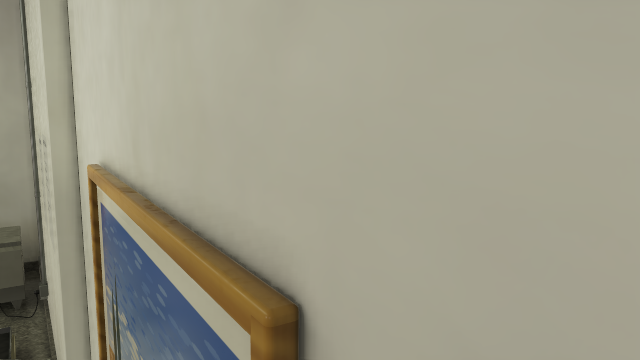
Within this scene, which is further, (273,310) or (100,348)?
(100,348)

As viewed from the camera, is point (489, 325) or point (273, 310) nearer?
point (489, 325)

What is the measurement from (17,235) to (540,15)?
367.5 cm

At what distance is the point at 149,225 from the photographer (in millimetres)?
589

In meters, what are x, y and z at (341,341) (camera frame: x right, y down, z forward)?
(0.013, 0.101, 0.287)

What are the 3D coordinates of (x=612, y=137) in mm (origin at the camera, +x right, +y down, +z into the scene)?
(94, -14, 148)

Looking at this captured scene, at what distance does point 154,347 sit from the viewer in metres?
0.69

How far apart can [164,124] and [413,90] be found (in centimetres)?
45.4

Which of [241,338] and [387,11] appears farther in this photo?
[241,338]

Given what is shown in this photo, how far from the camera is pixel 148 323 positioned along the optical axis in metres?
0.71

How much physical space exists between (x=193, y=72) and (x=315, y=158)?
25.2cm

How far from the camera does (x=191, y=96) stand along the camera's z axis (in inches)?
19.64

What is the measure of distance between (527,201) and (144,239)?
628mm

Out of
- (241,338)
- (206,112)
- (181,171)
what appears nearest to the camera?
(241,338)

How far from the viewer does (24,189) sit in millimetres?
3688

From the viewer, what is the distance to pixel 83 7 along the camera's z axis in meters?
1.17

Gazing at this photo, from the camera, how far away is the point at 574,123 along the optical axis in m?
0.16

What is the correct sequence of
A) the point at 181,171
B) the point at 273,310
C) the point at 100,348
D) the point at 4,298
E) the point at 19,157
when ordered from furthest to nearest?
the point at 19,157 > the point at 4,298 > the point at 100,348 > the point at 181,171 > the point at 273,310

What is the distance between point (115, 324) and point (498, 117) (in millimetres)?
1032

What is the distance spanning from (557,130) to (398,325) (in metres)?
0.13

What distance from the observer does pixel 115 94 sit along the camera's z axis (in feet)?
2.88

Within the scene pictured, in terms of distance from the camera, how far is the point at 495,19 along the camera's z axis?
180 millimetres

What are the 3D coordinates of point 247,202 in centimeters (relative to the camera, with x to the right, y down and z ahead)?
(-6.2, 1.9, 39.4)
